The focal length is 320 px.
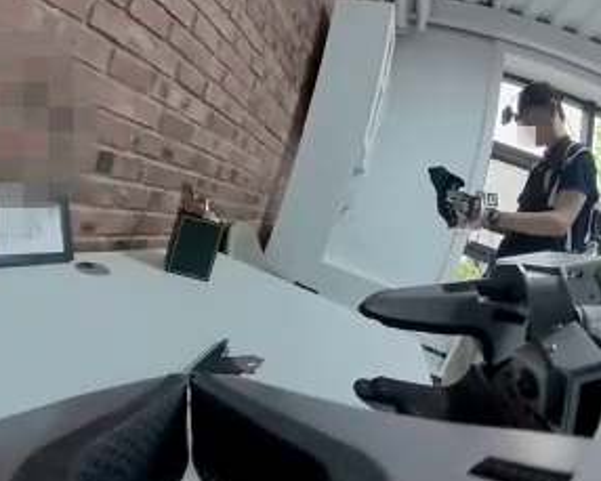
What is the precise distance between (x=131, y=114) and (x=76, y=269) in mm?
303

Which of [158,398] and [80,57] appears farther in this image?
[80,57]

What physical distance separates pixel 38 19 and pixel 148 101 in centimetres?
26.3

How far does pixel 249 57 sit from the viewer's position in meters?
0.832

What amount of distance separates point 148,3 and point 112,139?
0.262 metres

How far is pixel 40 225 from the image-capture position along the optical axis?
346 millimetres

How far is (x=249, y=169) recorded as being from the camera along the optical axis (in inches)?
42.29

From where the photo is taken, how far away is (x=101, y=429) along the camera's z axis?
0.199ft

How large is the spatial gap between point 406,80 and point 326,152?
1.530 m

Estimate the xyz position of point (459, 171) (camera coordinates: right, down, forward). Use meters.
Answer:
(1.158, -0.475, 2.338)

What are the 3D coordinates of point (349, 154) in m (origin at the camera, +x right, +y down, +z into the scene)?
(0.204, -0.337, 1.291)

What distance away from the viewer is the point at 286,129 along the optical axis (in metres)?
1.313

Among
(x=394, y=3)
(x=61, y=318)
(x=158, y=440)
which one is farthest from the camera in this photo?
(x=394, y=3)

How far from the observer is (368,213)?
2410 millimetres

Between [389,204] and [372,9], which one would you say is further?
[389,204]

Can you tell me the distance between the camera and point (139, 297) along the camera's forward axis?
40.0cm

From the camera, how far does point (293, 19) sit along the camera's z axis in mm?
1038

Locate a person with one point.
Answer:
[545, 181]
